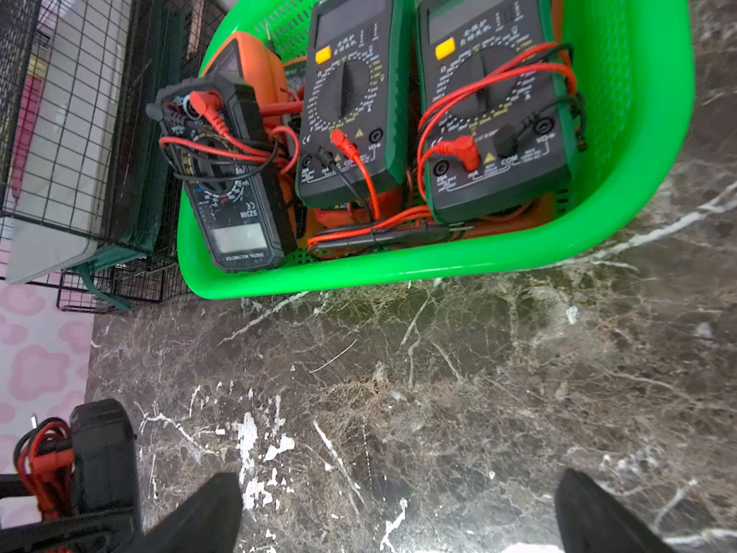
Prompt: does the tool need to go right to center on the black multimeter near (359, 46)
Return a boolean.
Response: false

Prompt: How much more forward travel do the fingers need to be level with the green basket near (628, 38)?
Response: Estimated 5.1in.

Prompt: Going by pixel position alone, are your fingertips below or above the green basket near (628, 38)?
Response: In the picture, the fingertips are below the green basket near (628, 38).

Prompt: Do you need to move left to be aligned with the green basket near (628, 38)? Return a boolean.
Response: false

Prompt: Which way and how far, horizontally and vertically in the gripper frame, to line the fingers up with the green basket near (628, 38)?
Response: You'd move 4.2in right and 4.7in up.

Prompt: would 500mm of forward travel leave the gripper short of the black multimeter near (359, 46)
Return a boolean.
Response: false

